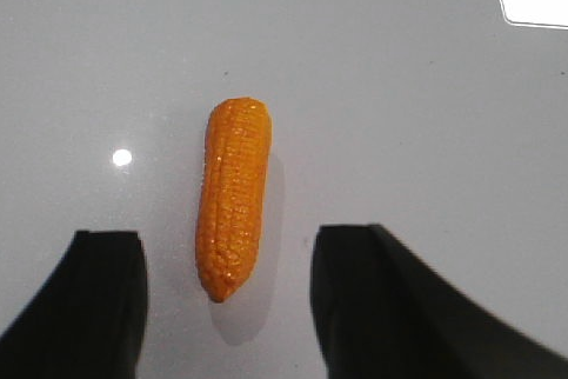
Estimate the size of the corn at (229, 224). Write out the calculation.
True span ≈ 13.0 cm
Edge pixels: (222, 300), (242, 98)
Apparent span = √((242 − 222)² + (300 − 98)²) = 203 px
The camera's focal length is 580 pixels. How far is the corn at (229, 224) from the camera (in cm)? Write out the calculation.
Depth = focal length × true span / apparent span = 580 × 13.0 / 203 = 37.1 cm
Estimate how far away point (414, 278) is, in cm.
9.2
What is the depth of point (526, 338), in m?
0.08
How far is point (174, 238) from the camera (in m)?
0.38
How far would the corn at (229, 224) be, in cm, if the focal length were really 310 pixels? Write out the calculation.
Depth = focal length × true span / apparent span = 310 × 13.0 / 203 = 19.9 cm
